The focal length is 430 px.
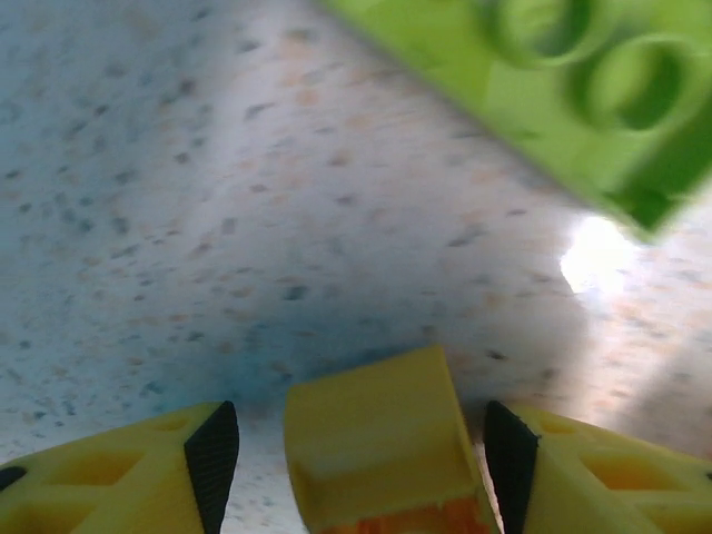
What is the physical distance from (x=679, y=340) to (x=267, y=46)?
92mm

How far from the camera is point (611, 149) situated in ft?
0.208

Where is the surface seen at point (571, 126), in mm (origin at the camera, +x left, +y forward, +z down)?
(-31, 62, -20)

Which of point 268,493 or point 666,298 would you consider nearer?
point 666,298

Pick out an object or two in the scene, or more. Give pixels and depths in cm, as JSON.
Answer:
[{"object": "orange lego", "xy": [373, 428], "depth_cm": 7.2}, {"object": "lime-green lego", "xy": [556, 78], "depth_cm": 6.0}]

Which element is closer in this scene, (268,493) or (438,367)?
(438,367)

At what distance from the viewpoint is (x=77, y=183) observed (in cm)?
7.9

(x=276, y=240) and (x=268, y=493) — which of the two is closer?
(x=276, y=240)

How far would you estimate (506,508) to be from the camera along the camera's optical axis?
8.2 cm

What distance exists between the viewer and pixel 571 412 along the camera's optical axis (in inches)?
3.55

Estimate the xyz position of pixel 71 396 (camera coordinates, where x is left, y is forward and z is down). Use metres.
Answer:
(0.064, 0.097, 0.029)

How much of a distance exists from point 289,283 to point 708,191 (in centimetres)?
7.5

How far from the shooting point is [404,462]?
0.070m

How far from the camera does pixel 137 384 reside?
0.310 ft

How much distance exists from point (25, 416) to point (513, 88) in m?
0.123

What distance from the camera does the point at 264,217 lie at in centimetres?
7.9

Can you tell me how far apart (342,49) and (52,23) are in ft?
0.155

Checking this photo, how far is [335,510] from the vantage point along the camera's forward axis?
0.241 feet
